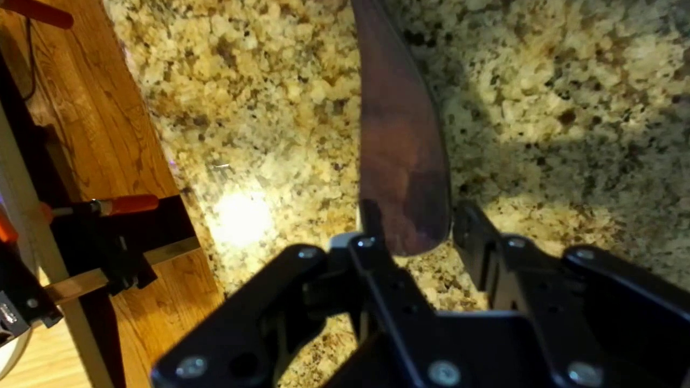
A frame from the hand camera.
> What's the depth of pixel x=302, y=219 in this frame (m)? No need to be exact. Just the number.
0.25
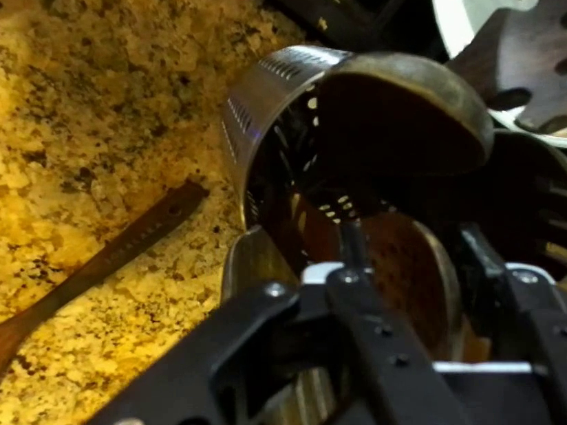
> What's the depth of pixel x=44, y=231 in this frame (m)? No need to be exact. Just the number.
0.39
